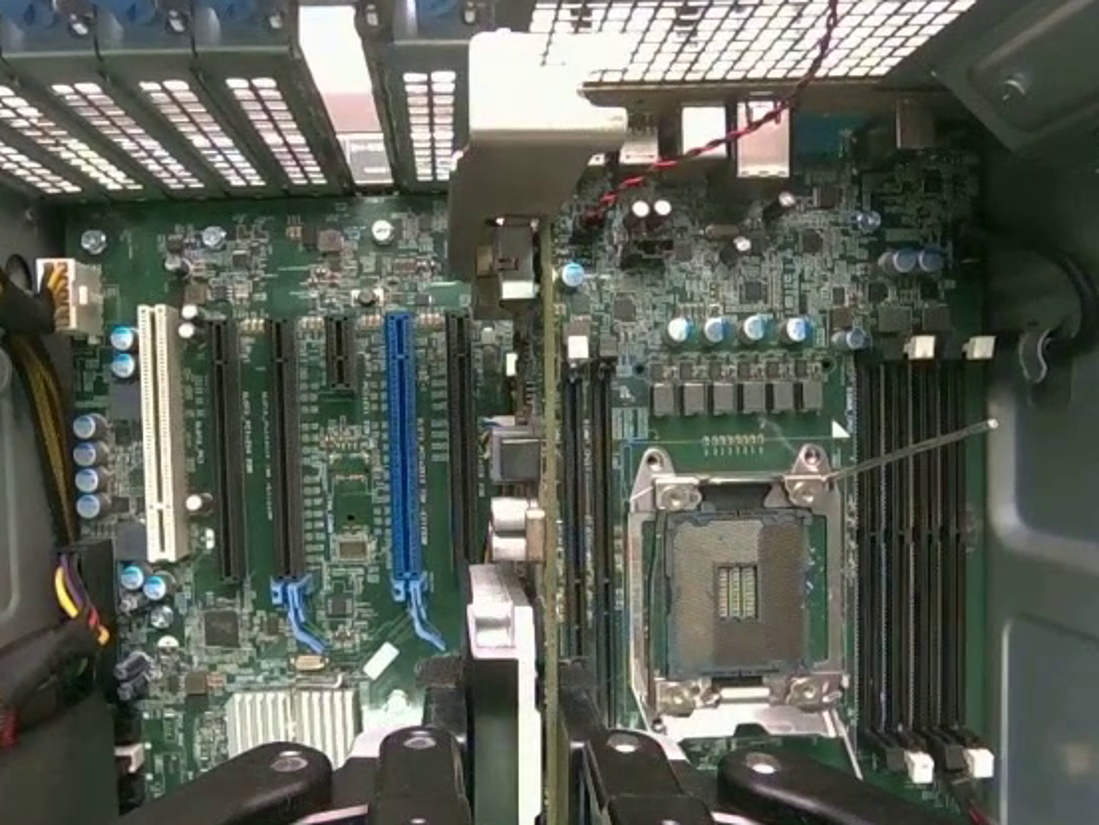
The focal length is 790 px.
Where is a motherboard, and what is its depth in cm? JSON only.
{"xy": [311, 432], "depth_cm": 27.3}
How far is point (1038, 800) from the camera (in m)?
0.260
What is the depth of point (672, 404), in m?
0.267
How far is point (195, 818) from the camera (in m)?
0.086
